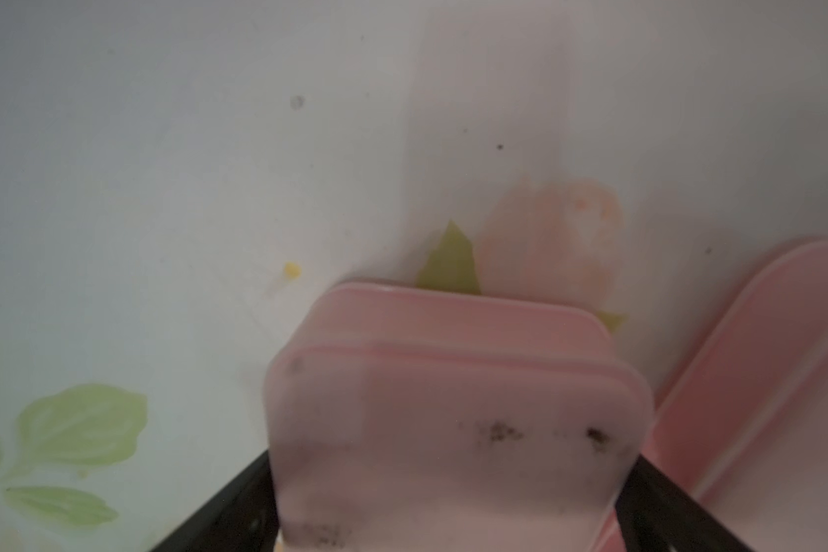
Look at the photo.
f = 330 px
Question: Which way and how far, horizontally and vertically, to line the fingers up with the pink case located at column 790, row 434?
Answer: 73 millimeters right and 26 millimeters up, roughly.

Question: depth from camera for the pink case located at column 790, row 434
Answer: The depth is 71 millimeters.

